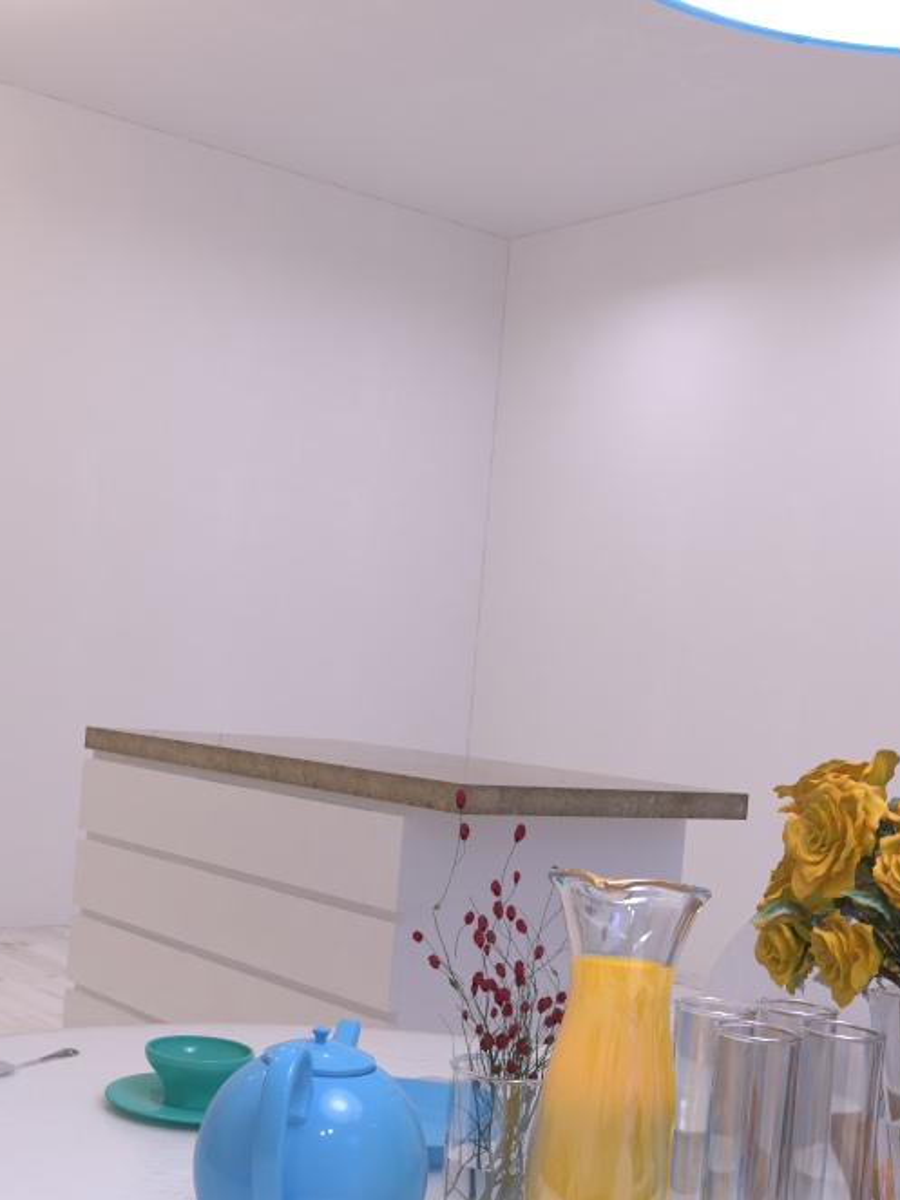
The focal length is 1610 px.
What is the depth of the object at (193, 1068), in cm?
129.3
